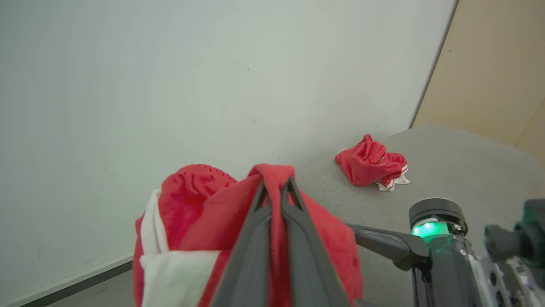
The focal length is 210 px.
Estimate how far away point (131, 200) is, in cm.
58.7
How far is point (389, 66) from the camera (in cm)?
107.2
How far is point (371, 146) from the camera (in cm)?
57.8
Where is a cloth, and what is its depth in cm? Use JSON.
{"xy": [371, 165], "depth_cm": 49.3}
